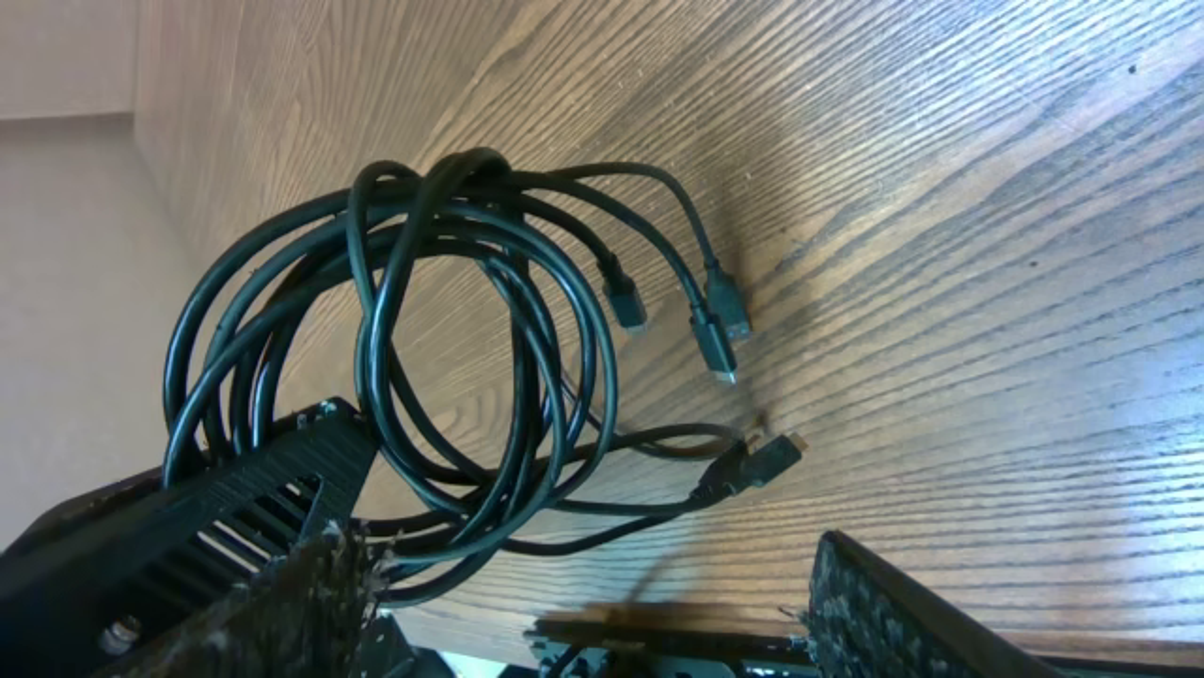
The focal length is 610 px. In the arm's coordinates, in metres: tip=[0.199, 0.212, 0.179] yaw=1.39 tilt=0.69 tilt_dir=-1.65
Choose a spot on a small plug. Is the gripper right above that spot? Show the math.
Small plug: at (725, 302)
Going straight down, the gripper lands at: (927, 244)
Error right in the picture ≈ -0.075 m
Error up in the picture ≈ -0.043 m
Picture right, in the arm's axes = (cos(yaw), sin(yaw)) = (cos(1.39), sin(1.39)) = (0.180, 0.984)
Picture up, in the arm's axes = (-sin(yaw), cos(yaw)) = (-0.984, 0.180)
Move = error right × picture right + error up × picture up = -0.075 × (0.180, 0.984) + (-0.043) × (-0.984, 0.180) = (0.029, -0.082) m
Target = tip + move = (0.199, 0.212) + (0.029, -0.082) = (0.228, 0.130) m
Length of the move = √(0.029² + (-0.082)²) = 0.087 m
Lined up (within 0.02 m)? 0.087 ≥ 0.02, so no
